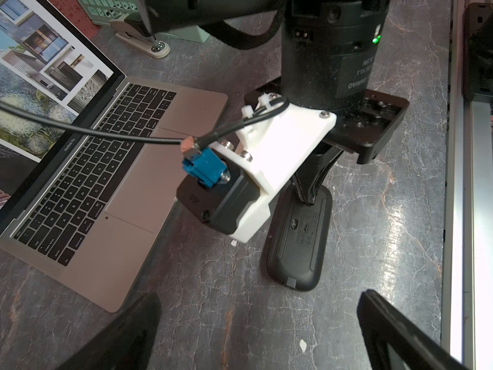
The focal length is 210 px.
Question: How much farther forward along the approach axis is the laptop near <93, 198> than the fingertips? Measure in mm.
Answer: 184

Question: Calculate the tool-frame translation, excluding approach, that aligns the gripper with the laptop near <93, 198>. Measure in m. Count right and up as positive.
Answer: [-0.229, -0.059]

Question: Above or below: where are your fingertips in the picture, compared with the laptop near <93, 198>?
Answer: below

